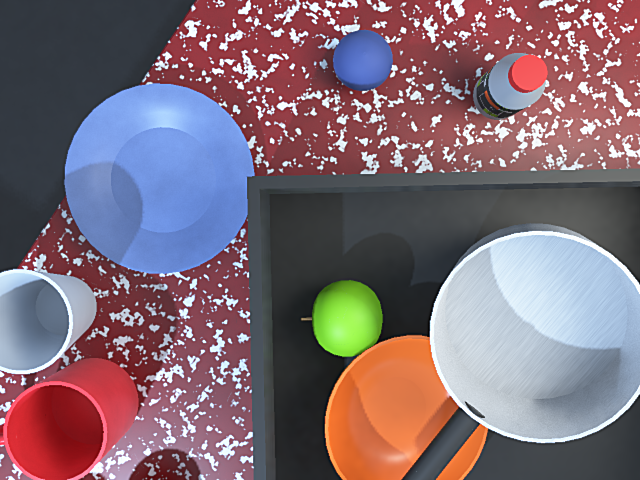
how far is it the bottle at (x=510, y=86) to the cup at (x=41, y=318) Around 19.7 inches.
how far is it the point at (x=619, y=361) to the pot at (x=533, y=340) Around 2.9 inches.
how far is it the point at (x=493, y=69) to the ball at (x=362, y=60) Around 4.7 inches.
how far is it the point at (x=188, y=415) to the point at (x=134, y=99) Around 12.6 inches.
